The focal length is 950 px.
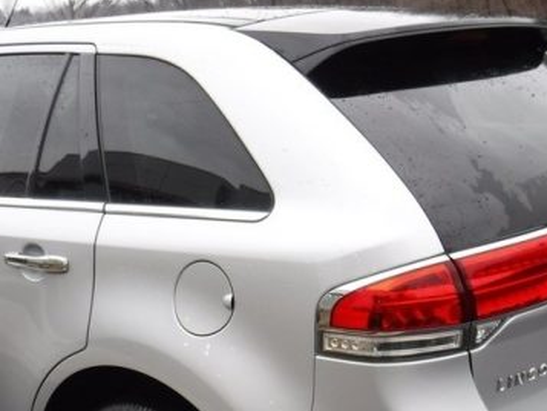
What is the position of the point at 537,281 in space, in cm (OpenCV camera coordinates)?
(62, 18, 228)

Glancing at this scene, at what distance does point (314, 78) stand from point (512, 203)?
1.93 feet

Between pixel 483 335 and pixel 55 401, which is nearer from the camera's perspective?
pixel 483 335

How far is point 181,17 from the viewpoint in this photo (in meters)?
2.98

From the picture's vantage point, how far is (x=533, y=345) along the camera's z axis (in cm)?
229

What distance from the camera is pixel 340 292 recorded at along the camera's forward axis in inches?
84.6

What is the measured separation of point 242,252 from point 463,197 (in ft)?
1.79

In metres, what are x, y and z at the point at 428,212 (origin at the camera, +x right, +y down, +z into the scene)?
(0.36, 0.02, 2.24)

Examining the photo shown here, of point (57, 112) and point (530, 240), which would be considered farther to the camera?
point (57, 112)

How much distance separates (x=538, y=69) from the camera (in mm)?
2971

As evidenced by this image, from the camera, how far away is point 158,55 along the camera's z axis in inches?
109

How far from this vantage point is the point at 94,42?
2.98 meters

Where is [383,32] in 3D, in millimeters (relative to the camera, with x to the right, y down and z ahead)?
(293, -457, 2624)

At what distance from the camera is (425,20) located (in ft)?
9.29

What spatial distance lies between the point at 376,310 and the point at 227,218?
19.9 inches

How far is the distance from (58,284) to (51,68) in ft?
2.51

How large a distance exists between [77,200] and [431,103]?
3.47 ft

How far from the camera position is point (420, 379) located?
212 cm

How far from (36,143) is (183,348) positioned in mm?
1003

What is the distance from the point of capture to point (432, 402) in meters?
2.13

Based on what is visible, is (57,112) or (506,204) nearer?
(506,204)
